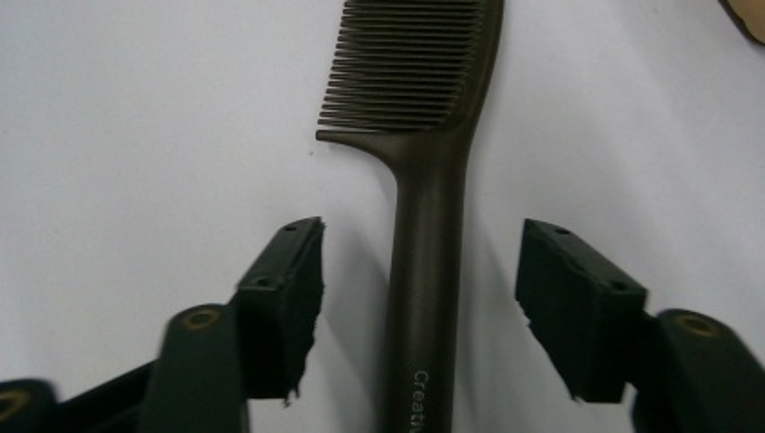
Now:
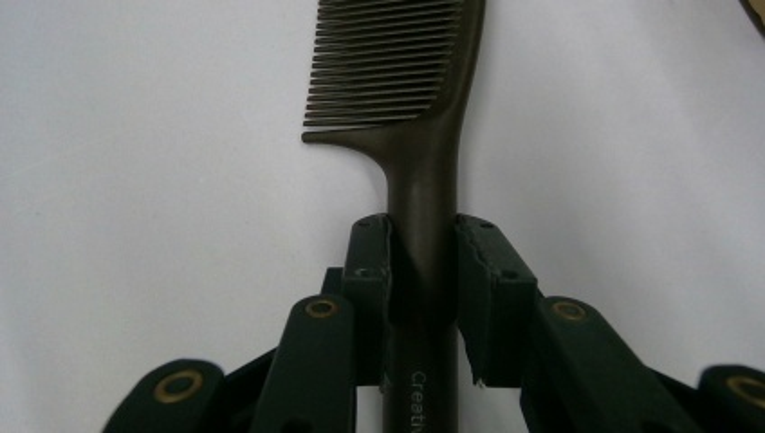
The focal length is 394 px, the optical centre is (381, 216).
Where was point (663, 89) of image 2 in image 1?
[653, 91]
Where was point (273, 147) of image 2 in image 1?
[286, 152]
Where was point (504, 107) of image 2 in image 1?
[502, 111]
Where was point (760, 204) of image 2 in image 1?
[750, 198]
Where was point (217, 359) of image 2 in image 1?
hidden
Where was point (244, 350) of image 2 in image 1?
hidden
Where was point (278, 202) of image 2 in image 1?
[291, 204]
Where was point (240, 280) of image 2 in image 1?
hidden
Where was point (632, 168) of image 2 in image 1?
[626, 166]
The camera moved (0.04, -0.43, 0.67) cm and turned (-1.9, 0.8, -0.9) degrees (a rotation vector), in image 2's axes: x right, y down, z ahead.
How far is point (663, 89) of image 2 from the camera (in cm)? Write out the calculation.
Same point in image 1: (653, 91)
Lens distortion: small
Corrected for the turn = (653, 91) rotated by (1.9, -0.8, 0.9) degrees = (650, 82)
Shift in x = 650 - 663 = -13 px
Pixels from centre = 650 - 381 = 269 px
Depth = (focal length * move right - pixels from centre * move ahead) / shift = (394 * 0.04 - 269 * 0.67) / (-13) = (15.76 - 180.23) / (-13) = -164.47 / (-13) = 12.7 cm
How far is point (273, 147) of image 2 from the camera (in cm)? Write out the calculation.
Same point in image 1: (286, 152)
Lens distortion: small
Corrected for the turn = (286, 152) rotated by (1.9, -0.8, 0.9) degrees = (281, 137)
Shift in y = 137 - 147 = -10 px
Pixels from centre = 137 - 216 = -79 px
Depth = (focal length * move down - pixels from centre * move ahead) / shift = (394 * (-0.43) - (-79) * 0.67) / (-10) = (-169.42 - (-52.93)) / (-10) = -116.49 / (-10) = 11.6 cm
